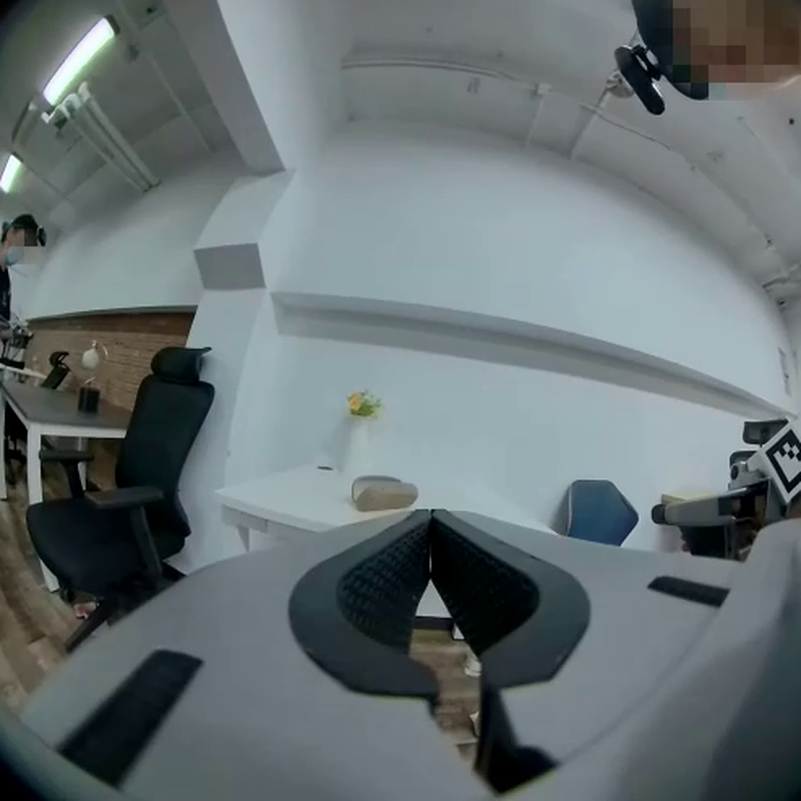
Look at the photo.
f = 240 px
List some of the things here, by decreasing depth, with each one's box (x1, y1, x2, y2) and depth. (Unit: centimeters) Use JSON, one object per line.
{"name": "blue chair", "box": [564, 480, 639, 546], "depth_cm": 96.2}
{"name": "white vase", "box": [339, 415, 375, 480], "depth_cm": 91.6}
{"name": "beige bag", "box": [352, 475, 418, 512], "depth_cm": 54.2}

